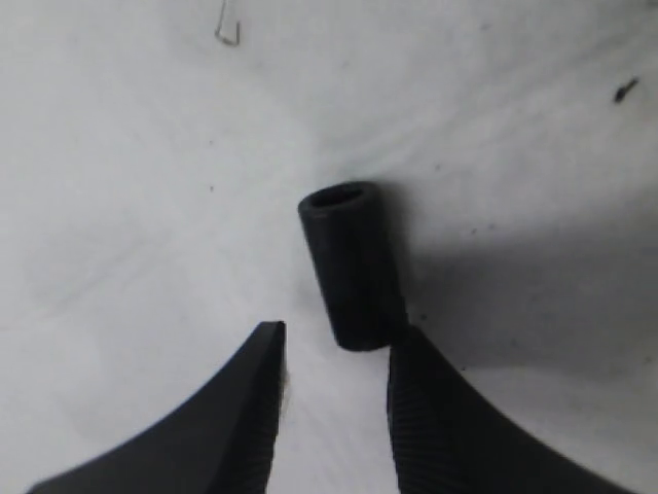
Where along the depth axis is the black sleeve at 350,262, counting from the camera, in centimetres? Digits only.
10.6

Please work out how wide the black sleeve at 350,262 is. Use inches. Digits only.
0.7

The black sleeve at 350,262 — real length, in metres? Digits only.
0.037

